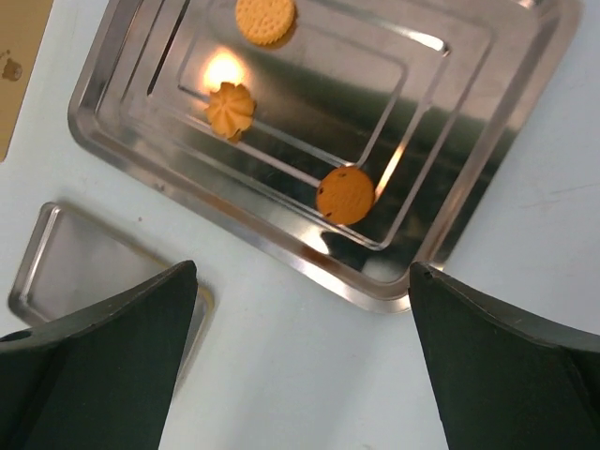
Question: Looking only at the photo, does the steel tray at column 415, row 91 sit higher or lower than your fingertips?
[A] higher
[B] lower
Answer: A

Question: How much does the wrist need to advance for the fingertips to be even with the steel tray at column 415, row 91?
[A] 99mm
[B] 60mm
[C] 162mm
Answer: C

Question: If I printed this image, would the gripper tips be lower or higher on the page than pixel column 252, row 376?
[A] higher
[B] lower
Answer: A

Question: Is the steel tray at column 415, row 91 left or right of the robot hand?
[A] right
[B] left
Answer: A

